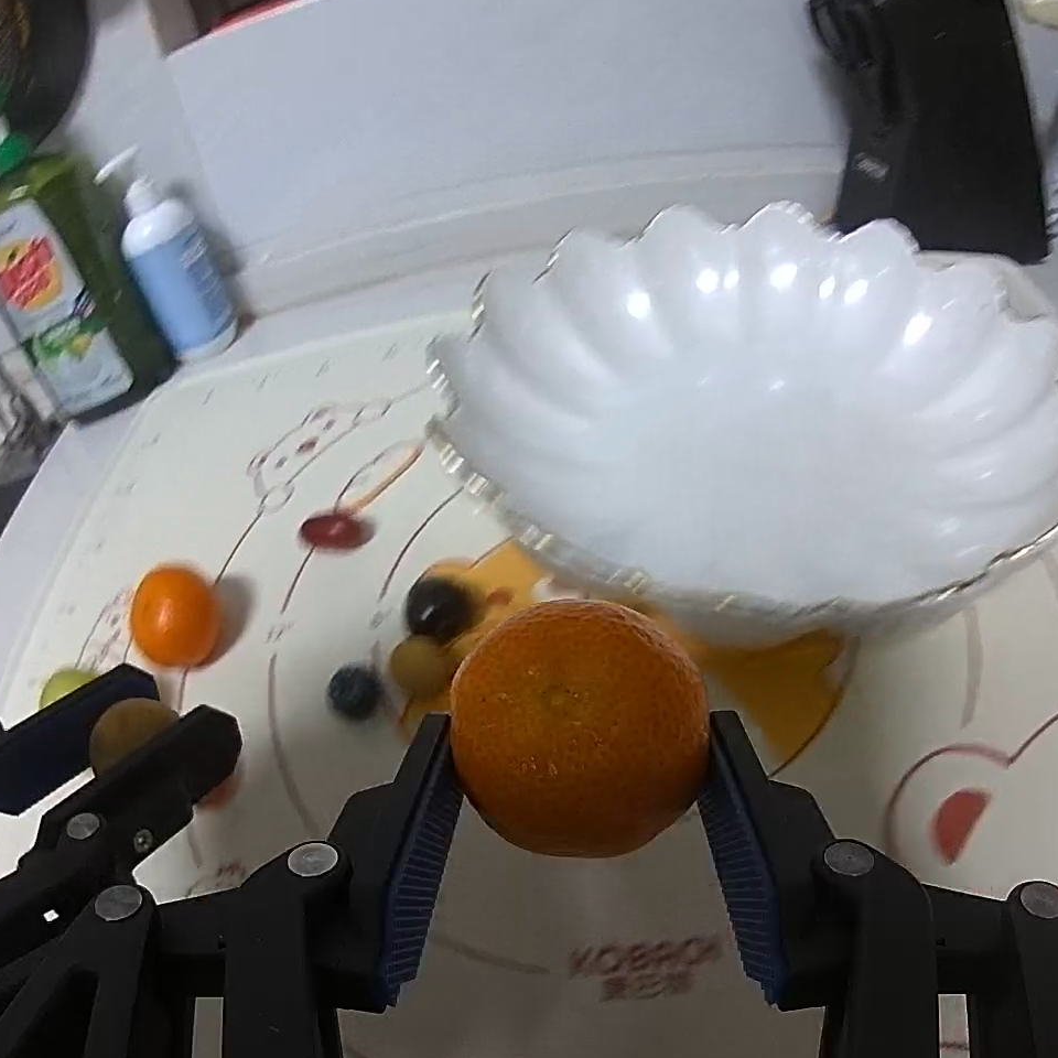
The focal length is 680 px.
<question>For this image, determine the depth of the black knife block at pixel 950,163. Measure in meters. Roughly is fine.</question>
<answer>~0.37 m</answer>
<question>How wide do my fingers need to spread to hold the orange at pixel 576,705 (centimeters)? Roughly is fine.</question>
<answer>~4 cm</answer>
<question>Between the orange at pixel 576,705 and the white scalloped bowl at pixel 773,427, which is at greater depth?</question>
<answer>The white scalloped bowl</answer>
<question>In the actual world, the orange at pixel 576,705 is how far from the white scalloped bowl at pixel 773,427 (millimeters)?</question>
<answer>~252 mm</answer>
